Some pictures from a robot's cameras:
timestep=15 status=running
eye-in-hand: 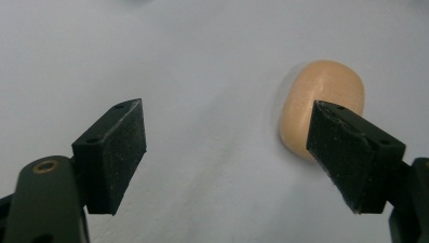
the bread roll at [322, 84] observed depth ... 7.5 inches
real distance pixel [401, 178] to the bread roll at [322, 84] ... 5.2 inches
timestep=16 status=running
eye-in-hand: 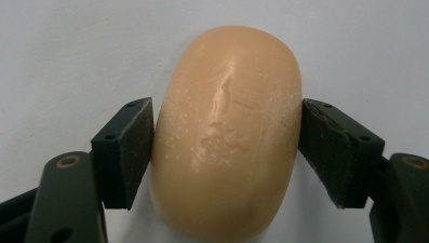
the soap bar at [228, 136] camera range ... 3.1 inches
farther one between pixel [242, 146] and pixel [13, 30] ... Pixel [13, 30]
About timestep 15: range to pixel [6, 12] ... 9.4 inches
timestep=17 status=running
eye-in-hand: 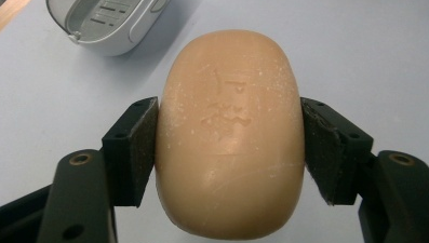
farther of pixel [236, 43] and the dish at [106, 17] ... The dish at [106, 17]
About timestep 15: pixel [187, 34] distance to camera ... 9.3 inches
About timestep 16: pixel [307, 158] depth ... 3.8 inches
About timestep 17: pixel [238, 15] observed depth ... 9.6 inches
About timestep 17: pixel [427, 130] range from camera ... 7.8 inches
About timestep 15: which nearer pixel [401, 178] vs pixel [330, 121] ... Pixel [401, 178]
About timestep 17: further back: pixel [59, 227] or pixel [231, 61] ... Pixel [231, 61]
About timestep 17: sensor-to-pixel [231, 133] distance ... 3.2 inches
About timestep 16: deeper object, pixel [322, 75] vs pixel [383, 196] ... Pixel [322, 75]
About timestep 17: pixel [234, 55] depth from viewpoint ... 3.8 inches
